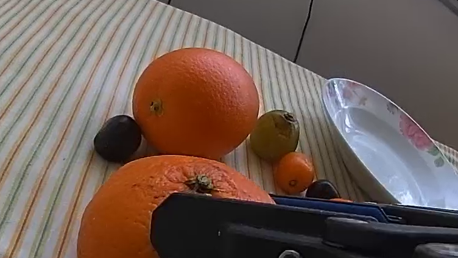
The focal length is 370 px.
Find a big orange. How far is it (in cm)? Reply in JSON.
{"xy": [195, 100], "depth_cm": 17.7}
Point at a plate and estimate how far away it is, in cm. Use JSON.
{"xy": [391, 158], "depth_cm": 31.9}
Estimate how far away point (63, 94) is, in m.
0.211
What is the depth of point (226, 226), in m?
0.083
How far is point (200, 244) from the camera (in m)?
0.087
